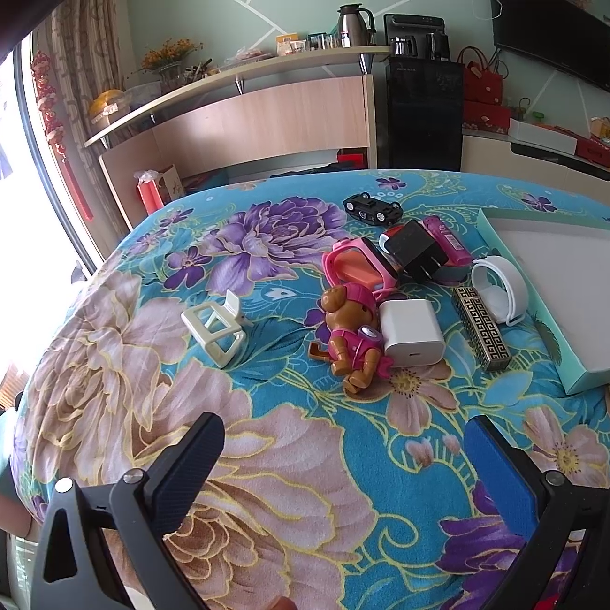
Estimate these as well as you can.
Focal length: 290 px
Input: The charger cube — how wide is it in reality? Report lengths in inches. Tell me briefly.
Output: The true width of the charger cube is 1.6 in.
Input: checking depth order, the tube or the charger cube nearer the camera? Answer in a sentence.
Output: Looking at the tube and the charger cube, the camera sits closer to the charger cube.
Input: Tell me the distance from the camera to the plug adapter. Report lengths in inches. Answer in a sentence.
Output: By my estimate, the plug adapter is 9.2 in from the camera.
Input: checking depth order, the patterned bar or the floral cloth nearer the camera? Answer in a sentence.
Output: Looking at the patterned bar and the floral cloth, the camera sits closer to the floral cloth.
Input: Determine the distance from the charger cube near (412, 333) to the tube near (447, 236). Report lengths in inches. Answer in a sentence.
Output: Measured in 3D, the distance from the charger cube to the tube is 5.1 in.
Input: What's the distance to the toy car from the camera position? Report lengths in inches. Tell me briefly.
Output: The toy car sits 12.6 in from the camera.
